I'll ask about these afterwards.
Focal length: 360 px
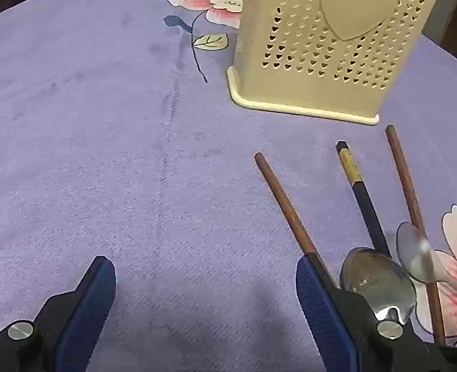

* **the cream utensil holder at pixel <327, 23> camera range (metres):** 0.22
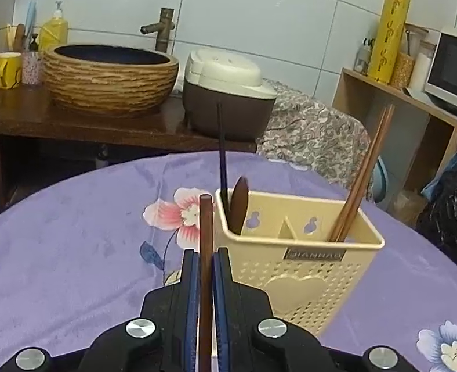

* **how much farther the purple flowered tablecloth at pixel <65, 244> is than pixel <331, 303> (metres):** 0.10
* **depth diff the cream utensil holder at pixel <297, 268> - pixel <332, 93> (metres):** -1.13
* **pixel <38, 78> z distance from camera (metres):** 0.96
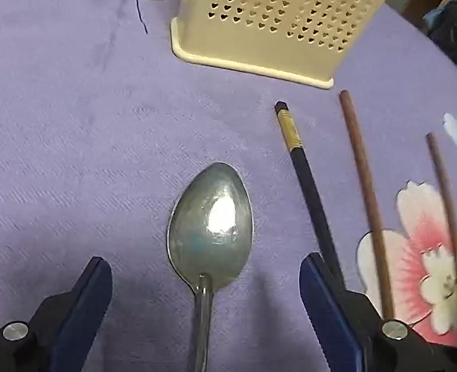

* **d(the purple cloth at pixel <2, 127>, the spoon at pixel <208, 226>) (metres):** 0.11
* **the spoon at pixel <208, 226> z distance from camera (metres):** 0.15
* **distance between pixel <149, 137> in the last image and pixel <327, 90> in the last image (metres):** 0.16
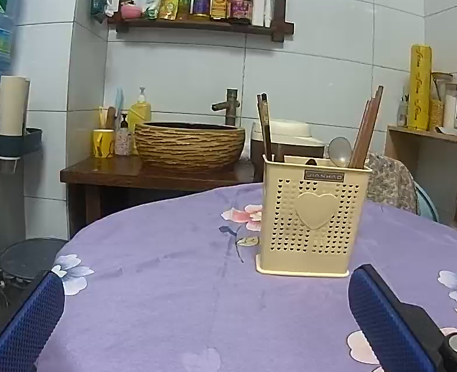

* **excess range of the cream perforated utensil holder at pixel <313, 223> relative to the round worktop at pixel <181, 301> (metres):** 0.07
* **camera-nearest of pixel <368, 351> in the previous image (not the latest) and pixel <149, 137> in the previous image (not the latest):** pixel <368, 351> in the previous image (not the latest)
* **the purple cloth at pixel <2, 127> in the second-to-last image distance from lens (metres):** 0.15
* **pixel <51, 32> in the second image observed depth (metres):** 0.96
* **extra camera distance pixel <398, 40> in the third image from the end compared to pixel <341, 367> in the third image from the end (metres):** 1.05
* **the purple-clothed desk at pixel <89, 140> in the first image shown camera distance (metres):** 0.21
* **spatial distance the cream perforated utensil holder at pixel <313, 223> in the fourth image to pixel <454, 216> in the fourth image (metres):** 1.12
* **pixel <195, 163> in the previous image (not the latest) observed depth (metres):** 0.18
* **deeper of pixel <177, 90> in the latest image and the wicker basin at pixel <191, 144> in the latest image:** pixel <177, 90> in the latest image
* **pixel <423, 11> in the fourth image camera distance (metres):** 1.41
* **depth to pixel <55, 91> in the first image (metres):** 0.23
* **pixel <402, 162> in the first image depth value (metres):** 0.25
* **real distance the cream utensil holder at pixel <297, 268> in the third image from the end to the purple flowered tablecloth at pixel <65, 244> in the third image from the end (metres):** 0.29
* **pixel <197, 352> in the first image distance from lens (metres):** 0.14
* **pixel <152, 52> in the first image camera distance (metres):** 0.30
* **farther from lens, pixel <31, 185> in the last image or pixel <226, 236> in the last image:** pixel <31, 185> in the last image
